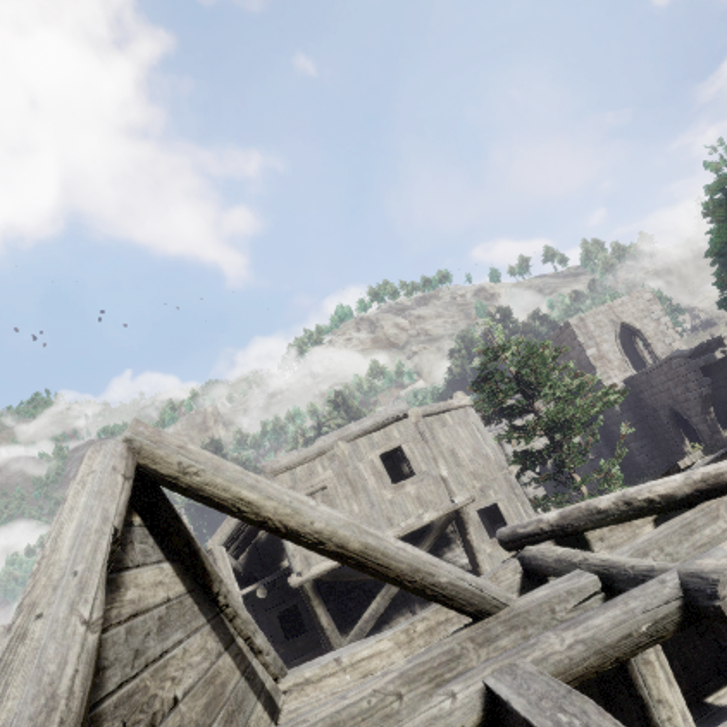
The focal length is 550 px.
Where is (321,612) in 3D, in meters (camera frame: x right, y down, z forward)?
(-1.10, 6.68, 15.02)

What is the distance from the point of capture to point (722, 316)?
72372mm

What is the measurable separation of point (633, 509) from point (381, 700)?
4.47m

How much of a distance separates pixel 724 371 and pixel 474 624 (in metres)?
28.2

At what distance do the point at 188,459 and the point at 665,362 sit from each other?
2799cm

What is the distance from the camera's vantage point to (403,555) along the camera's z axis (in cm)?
594

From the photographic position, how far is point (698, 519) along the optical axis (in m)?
6.69

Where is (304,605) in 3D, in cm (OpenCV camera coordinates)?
(-193, 806, 1865)

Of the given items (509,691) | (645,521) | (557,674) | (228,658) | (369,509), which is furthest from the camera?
(369,509)

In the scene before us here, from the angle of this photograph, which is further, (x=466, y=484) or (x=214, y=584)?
(x=466, y=484)

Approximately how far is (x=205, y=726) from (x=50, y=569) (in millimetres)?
2404

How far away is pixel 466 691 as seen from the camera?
4569 millimetres

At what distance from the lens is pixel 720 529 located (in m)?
6.68

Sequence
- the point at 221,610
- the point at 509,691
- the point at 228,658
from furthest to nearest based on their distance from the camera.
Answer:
1. the point at 221,610
2. the point at 228,658
3. the point at 509,691

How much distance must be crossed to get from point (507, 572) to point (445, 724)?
14.9 feet

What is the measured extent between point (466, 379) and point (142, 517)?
69741 mm

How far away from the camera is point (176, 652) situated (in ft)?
15.5

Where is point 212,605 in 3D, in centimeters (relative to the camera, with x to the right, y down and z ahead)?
(-168, 273, 636)

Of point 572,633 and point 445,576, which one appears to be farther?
point 445,576

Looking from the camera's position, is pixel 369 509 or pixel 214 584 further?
pixel 369 509

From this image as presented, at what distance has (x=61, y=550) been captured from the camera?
3.38 meters

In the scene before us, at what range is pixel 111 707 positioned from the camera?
337 cm

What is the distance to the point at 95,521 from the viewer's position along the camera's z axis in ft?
12.1
